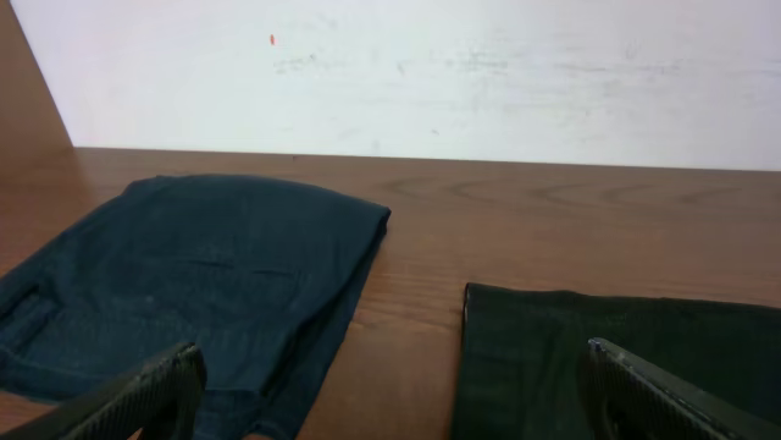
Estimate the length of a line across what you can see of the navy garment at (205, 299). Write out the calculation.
True span ≈ 24.6 cm
Edge pixels: (32, 256), (344, 334)
Span in pixels = √((344 - 32)² + (334 - 256)²) = 322 px
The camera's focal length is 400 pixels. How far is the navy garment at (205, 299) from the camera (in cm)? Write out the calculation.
Distance = focal length · true span / span in pixels = 400 · 24.6 / 322 = 30.6 cm
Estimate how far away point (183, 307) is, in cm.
28.1
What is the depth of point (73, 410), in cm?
6.1
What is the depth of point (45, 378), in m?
0.246
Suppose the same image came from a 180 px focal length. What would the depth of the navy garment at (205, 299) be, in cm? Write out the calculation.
Distance = focal length · true span / span in pixels = 180 · 24.6 / 322 = 13.8 cm
